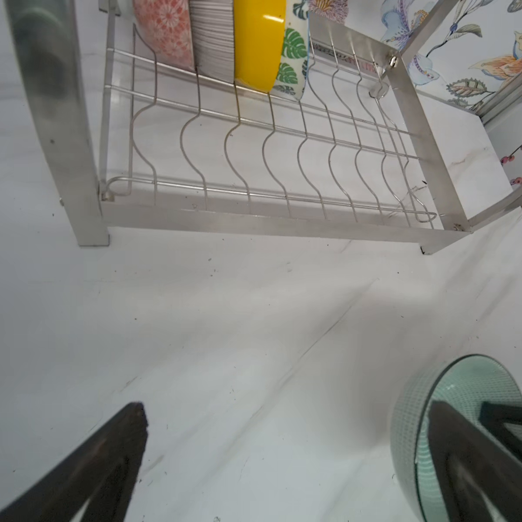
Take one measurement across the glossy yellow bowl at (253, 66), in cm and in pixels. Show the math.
True span ≈ 4.1 cm
Edge pixels: (234, 46), (281, 46)
Span in the image = 281 − 234 = 47 px
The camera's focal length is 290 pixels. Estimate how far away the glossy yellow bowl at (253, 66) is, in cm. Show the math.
Depth = focal length × true span / span in the image = 290 × 4.1 / 47 = 25.3 cm
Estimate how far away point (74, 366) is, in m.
0.20
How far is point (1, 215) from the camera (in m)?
0.21
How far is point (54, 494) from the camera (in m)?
0.06
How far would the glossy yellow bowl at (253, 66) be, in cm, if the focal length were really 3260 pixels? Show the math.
Depth = focal length × true span / span in the image = 3260 × 4.1 / 47 = 284.4 cm
